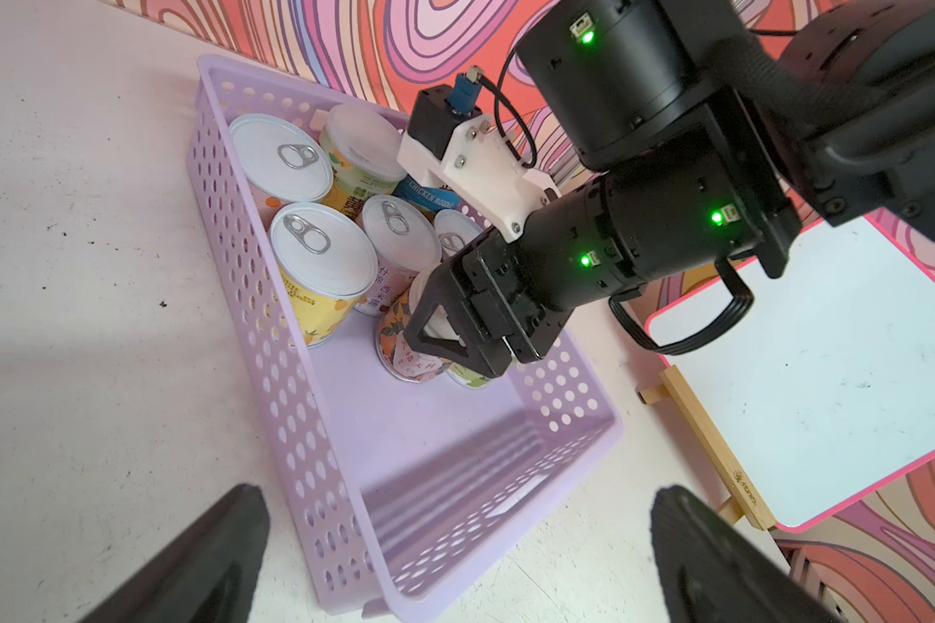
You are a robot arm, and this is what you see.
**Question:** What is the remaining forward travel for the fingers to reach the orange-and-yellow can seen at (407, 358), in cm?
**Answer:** Approx. 18.8 centimeters

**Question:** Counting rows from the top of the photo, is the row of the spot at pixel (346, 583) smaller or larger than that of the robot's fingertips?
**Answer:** Larger

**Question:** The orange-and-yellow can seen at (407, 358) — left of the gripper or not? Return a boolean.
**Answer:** True

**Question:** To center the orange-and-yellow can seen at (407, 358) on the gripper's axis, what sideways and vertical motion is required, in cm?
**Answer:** Left: 3.7 centimeters, down: 10.7 centimeters

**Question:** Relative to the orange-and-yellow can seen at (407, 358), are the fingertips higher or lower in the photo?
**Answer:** Lower

